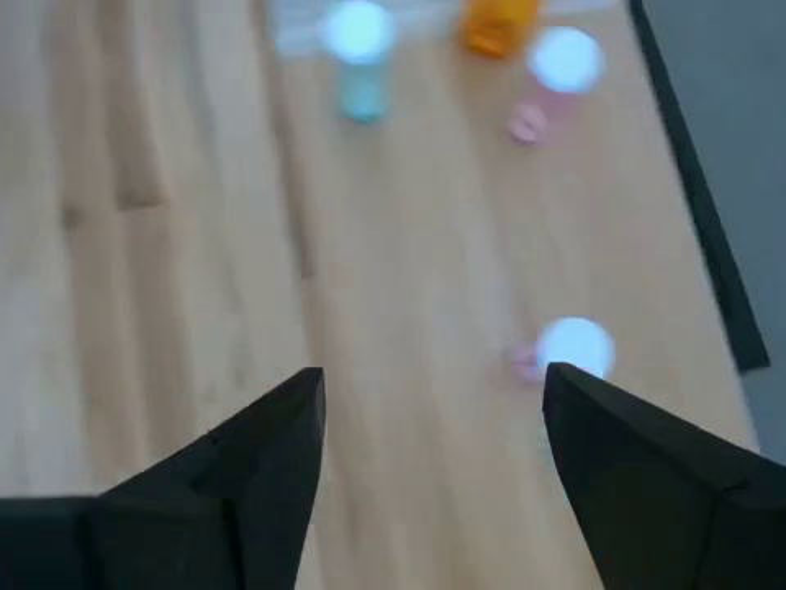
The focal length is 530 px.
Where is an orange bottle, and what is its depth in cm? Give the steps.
Position in the image: (487, 38)
Edges: (464, 28), (533, 28)
Apparent span = 533 - 464 = 69 px
True span: about 3.5 cm
Depth = focal length * true span / apparent span = 530 * 3.5 / 69 = 26.9 cm
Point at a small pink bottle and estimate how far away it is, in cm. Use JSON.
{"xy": [567, 59], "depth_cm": 21.8}
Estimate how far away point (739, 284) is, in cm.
70.7
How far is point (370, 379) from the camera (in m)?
0.253
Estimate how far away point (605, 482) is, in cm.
8.2
